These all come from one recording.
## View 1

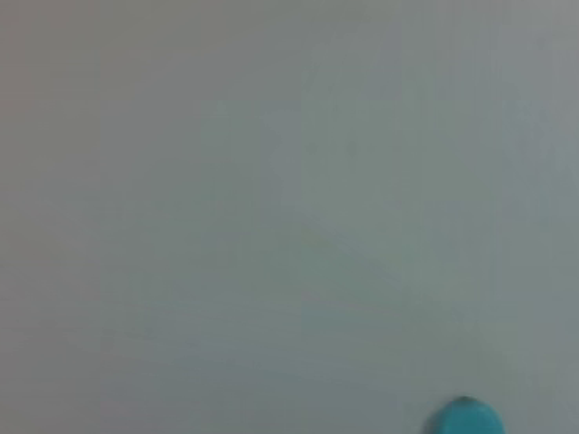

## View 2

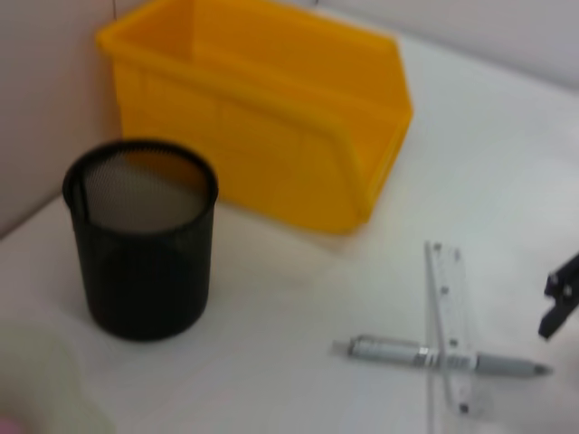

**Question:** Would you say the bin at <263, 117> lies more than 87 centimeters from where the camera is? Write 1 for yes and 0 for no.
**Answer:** 0

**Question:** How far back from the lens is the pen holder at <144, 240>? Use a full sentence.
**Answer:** The range from the camera to the pen holder at <144, 240> is 28.5 centimeters.

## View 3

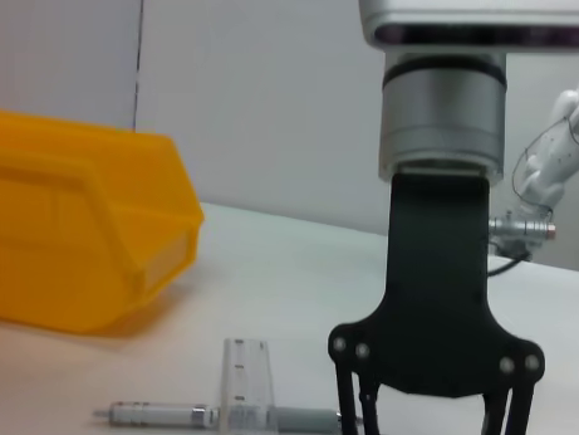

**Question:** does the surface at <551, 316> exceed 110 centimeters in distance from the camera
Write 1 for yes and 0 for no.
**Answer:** 0

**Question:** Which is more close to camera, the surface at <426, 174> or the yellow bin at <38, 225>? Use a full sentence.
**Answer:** Looking at the surface at <426, 174> and the yellow bin at <38, 225>, the camera sits closer to the surface at <426, 174>.

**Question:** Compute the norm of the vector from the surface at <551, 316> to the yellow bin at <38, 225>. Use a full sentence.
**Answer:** The 3D distance between the surface at <551, 316> and the yellow bin at <38, 225> comes to 43.3 centimeters.

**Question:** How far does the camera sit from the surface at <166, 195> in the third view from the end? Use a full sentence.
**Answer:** The surface at <166, 195> in the third view from the end is at a depth of 20.4 centimeters.

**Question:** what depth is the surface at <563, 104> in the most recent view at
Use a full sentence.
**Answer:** From the look of it, the surface at <563, 104> in the most recent view is 208.9 centimeters from the camera.

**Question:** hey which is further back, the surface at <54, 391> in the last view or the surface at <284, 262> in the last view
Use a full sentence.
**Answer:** Between the surface at <54, 391> in the last view and the surface at <284, 262> in the last view, the more distant from the lens is the surface at <284, 262> in the last view.

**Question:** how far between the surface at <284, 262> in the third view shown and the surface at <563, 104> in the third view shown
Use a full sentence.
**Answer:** The distance separating the surface at <284, 262> in the third view shown and the surface at <563, 104> in the third view shown is roughly 159.0 centimeters.

